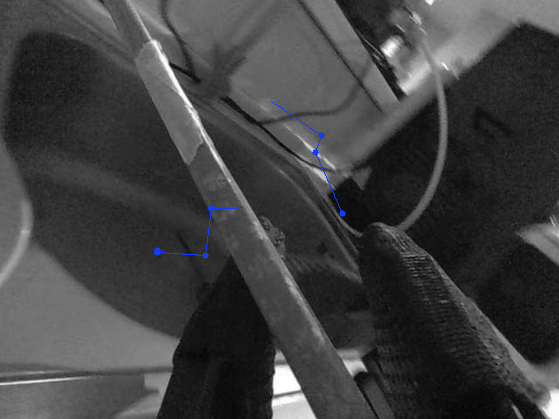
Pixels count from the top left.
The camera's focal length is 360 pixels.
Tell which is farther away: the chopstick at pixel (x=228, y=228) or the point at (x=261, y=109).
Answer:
The point at (x=261, y=109) lies farther out.
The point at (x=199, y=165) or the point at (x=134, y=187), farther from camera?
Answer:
The point at (x=134, y=187) is the farther one.
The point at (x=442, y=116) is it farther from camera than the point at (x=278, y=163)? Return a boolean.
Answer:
false
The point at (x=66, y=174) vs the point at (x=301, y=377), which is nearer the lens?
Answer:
The point at (x=301, y=377), I think.
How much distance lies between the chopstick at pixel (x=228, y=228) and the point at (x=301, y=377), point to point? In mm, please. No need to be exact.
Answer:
Close to 30 millimetres.
